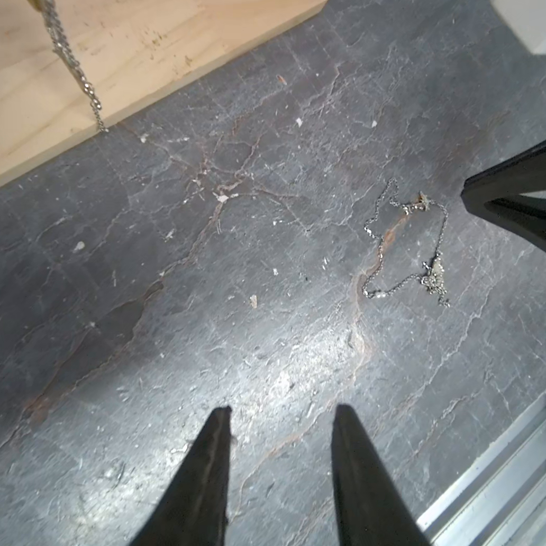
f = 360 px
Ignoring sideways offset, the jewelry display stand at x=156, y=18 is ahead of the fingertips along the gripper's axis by 5in.
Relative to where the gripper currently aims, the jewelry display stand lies 2in left and 4in up.
